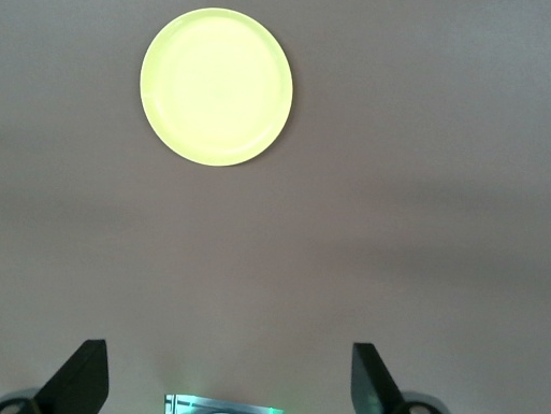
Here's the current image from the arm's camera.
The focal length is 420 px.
(1) Depth of the point at [49, 359] minus depth of the point at [382, 19]? Use millimeters.
Solution: About 170 mm.
(2) If I drew a straight line from the point at [382, 19] to the point at [49, 359], how long would it be? Use millimeters.
Solution: Around 693 mm.
(3) Quick check: how far is the point at [541, 69] from the point at [283, 248]? Use millimeters.
Solution: approx 385 mm
